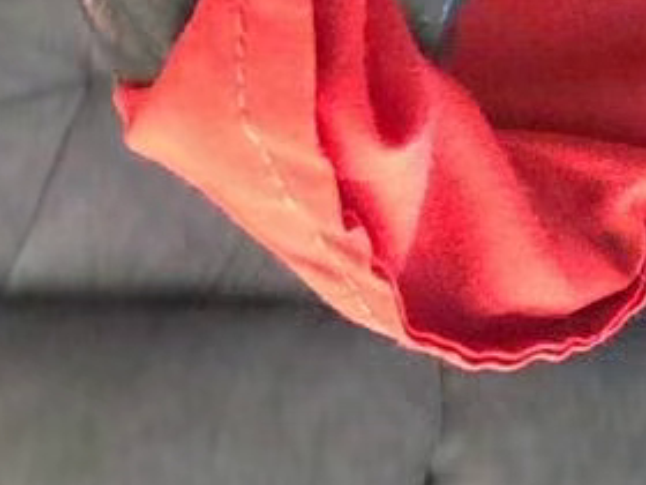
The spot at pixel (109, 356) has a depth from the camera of 80.0 cm.
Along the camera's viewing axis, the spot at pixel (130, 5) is 6.8 cm out.
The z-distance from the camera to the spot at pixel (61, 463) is 78.1 cm.
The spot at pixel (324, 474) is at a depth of 85.9 cm.
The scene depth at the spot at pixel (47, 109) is 76.1 cm.
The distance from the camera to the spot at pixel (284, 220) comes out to 7.0 cm.
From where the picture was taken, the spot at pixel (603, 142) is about 9.6 cm away.
